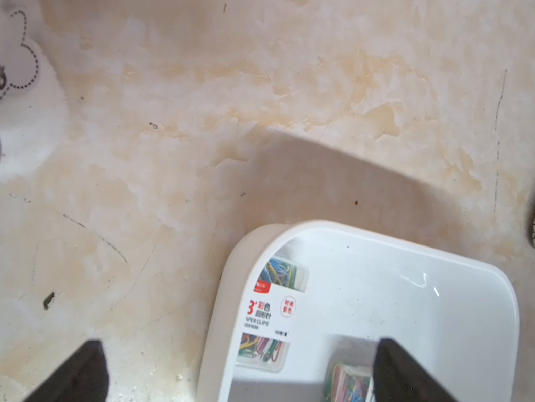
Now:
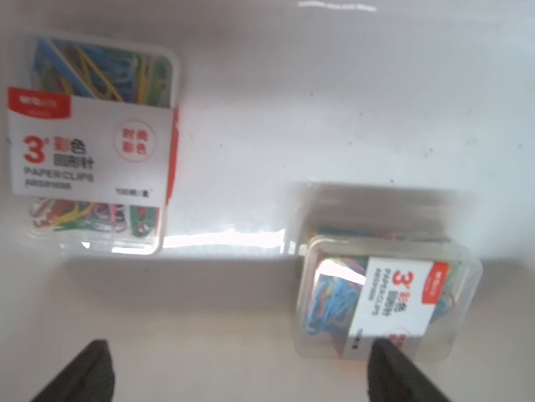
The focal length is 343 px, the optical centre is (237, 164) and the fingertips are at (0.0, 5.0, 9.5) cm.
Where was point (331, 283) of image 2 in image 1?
[351, 393]
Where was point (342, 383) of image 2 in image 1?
out of view
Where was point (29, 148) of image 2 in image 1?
[248, 306]
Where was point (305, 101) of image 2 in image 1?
[338, 292]
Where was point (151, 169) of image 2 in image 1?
[290, 322]
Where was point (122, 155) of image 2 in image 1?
[282, 313]
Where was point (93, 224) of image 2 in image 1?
[259, 350]
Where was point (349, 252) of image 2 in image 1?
[360, 374]
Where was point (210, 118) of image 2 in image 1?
[310, 297]
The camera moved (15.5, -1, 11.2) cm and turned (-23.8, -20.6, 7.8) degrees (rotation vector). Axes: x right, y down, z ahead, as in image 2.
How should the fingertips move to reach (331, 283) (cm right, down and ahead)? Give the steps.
In image 1: (351, 393)
Lens distortion: small
With the camera's turn undone = (351, 393) rotated by (23.8, 20.6, -7.8) degrees = (502, 223)
Shift in x = 502 - 331 = 171 px
Pixels from centre = 502 - 237 = 265 px
Depth = (focal length * move right - pixels from centre * move ahead) / shift = (343 * 15.5 - 265 * 11.2) / 171 = (5316.5 - 2968) / 171 = 2348.5 / 171 = 13.7 cm
Right of the camera: about 3.7 cm
Down from the camera: about 4.4 cm
Offset = (right, down, depth) - fingertips = (3.7, 4.4, 13.7) - (0.0, 5.0, 9.5) = (3.7, -0.6, 4.2) cm
Between the fingers? no
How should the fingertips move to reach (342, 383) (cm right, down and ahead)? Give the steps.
In image 1: out of view, so can't triangulate
Depth by eye: about 14.5 cm
Right of the camera: about 4.4 cm
Down from the camera: about 8.7 cm
Offset = (right, down, depth) - fingertips = (4.4, 8.7, 14.5) - (0.0, 5.0, 9.5) = (4.4, 3.7, 5.0) cm
Between the fingers? no
